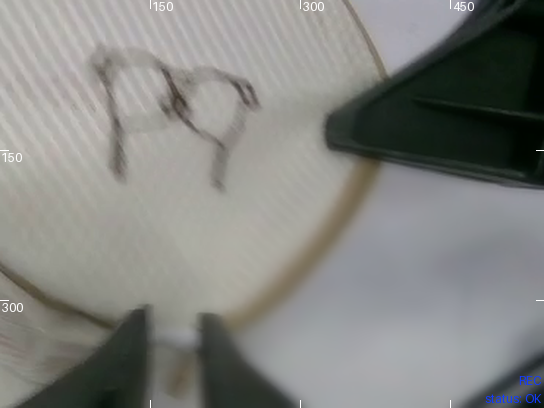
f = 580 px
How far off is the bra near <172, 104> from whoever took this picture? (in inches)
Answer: Close to 7.4 inches.
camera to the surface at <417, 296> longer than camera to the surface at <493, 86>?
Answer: Yes.
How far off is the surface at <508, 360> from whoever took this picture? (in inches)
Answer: The depth is 19.9 inches.
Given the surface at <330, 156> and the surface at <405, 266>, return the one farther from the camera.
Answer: The more distant is the surface at <405, 266>.
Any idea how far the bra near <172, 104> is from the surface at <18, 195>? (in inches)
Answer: 2.3 inches
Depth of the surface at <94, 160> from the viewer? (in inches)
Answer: The camera is 6.8 inches from the surface at <94, 160>.
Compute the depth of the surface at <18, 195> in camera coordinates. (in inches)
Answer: Somewhere near 6.3 inches.
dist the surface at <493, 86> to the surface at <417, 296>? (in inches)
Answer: About 10.4 inches apart.
